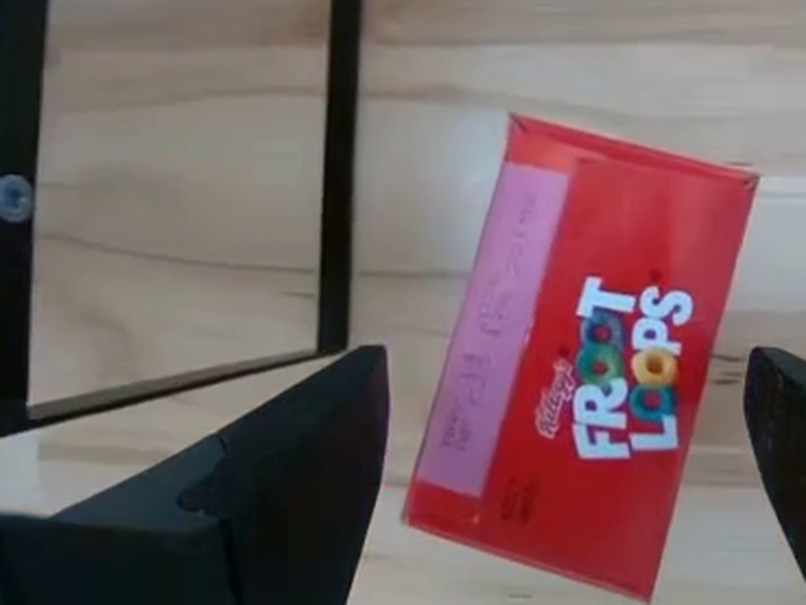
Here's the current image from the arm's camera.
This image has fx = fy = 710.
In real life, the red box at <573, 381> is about 0.07 m long.
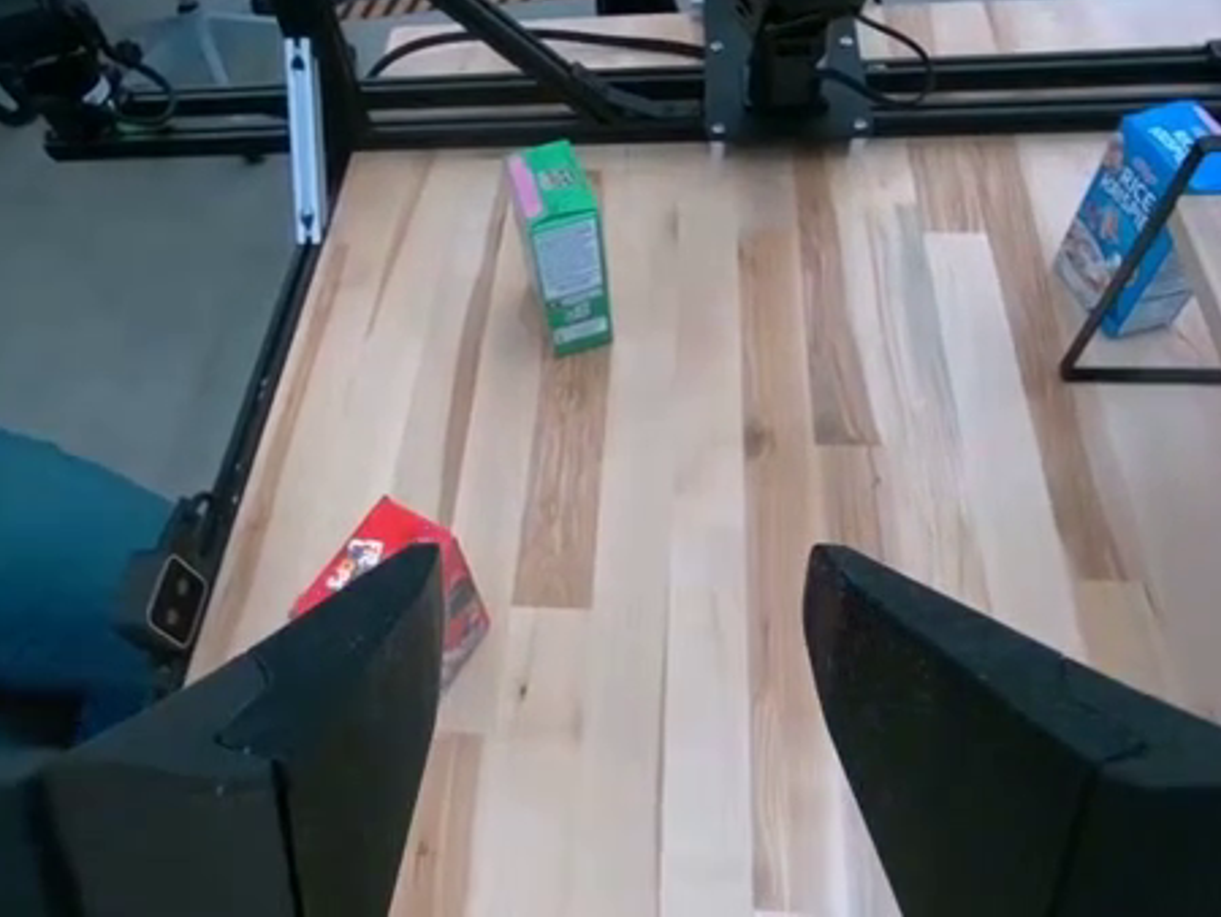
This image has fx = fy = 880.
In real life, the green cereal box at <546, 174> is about 0.13 m long.
